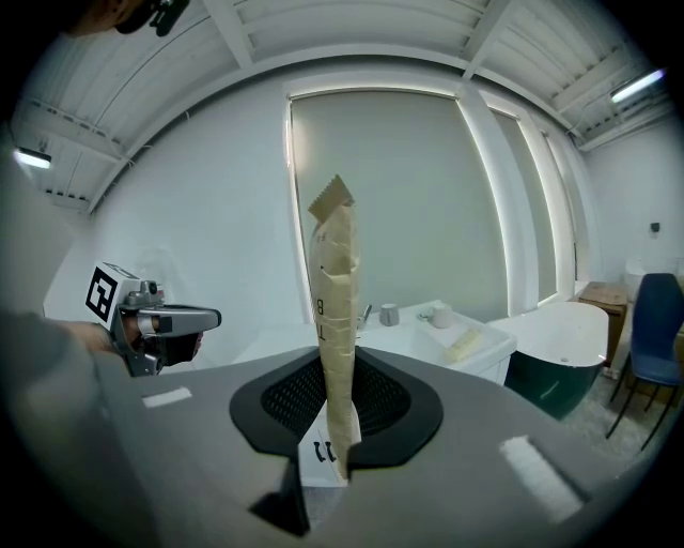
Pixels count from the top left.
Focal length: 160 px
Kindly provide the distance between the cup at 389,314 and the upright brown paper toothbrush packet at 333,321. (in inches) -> The distance is about 27.4 in.
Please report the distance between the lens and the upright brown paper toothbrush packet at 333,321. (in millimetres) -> Around 77 mm.
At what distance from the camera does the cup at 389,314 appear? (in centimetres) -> The camera is 71.5 cm from the cup at 389,314.
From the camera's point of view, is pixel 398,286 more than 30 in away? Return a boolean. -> true
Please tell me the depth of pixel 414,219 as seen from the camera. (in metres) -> 0.951 m, roughly.
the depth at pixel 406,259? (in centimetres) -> 96.1 cm.
